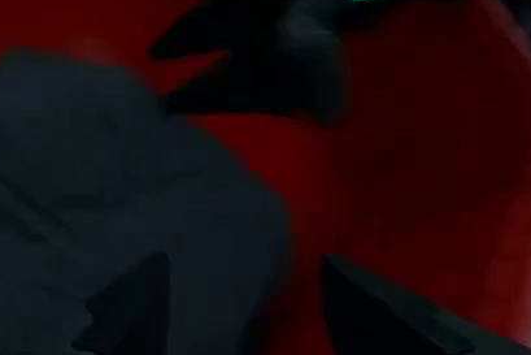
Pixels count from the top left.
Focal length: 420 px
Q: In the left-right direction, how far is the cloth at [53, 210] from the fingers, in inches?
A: About 4.1 in left, I think.
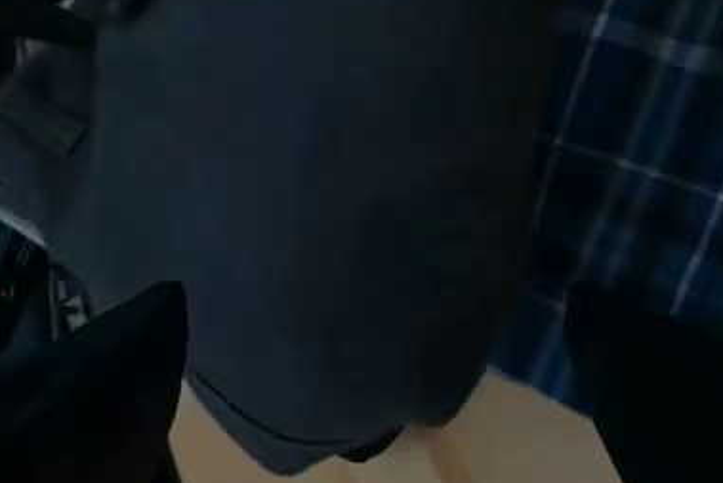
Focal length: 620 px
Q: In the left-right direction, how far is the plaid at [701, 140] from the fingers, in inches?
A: About 2.8 in right, I think.
